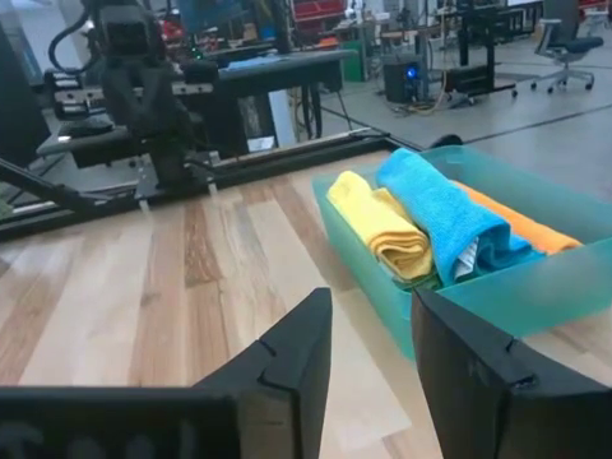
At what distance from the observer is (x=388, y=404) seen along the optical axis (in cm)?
25.6

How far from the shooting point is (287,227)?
51.7 cm

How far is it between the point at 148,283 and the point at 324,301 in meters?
0.40

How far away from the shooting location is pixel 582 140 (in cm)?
308.2

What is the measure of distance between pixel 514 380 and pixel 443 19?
5.46 m

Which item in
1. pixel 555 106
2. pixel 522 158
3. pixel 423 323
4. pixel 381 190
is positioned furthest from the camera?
pixel 555 106

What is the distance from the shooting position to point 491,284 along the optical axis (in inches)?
9.77

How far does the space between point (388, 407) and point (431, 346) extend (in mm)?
190

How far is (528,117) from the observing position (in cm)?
378.3

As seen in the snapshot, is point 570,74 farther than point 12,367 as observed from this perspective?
Yes

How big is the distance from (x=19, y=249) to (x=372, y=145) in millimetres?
568

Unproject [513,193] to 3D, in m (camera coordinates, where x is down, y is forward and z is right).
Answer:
(-0.036, 0.397, 0.206)

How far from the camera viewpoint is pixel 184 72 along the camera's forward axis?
1.720 ft

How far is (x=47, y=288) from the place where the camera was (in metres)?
0.48

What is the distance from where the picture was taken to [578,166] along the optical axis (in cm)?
268.3

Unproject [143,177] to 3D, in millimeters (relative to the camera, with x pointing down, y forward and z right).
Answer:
(-88, 725, -276)

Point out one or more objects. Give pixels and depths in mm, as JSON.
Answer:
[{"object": "basket", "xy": [547, 287], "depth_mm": 262}]

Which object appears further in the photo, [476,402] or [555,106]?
[555,106]
